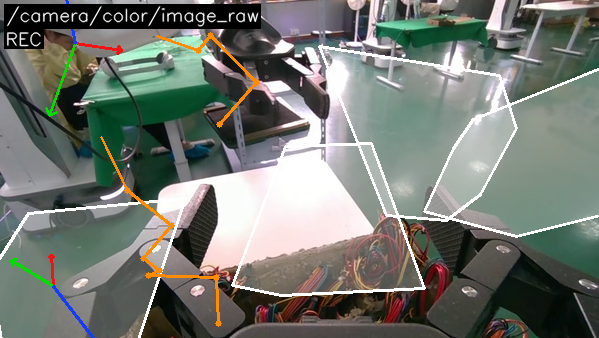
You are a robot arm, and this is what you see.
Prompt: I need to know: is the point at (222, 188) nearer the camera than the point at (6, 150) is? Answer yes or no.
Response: Yes.

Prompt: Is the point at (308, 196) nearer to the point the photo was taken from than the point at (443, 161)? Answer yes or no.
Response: Yes.

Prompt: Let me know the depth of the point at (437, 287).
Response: 40.4 cm.

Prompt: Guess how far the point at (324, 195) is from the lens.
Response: 100.6 cm.

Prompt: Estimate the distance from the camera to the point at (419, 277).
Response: 44.6 cm.

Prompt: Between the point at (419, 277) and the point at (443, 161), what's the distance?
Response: 216.0 cm.

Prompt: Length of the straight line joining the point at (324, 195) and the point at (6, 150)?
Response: 168.8 cm.

